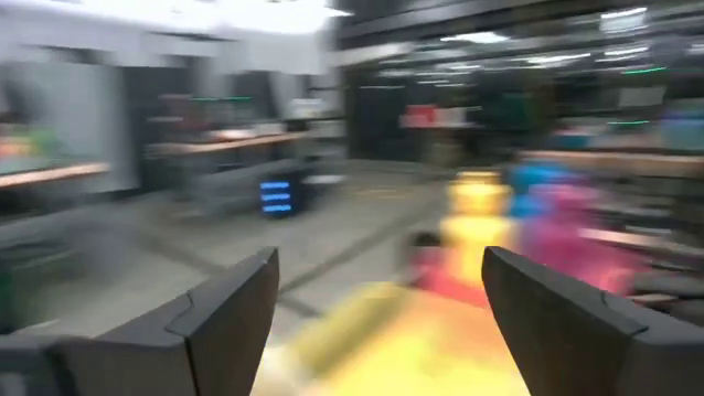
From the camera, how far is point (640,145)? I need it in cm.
roughly 164.3 cm

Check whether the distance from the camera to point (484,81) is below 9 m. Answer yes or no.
yes

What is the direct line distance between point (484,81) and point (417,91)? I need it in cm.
roughly 85.6 cm

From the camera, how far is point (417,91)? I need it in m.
roughly 4.520 m

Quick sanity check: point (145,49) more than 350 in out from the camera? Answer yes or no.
no

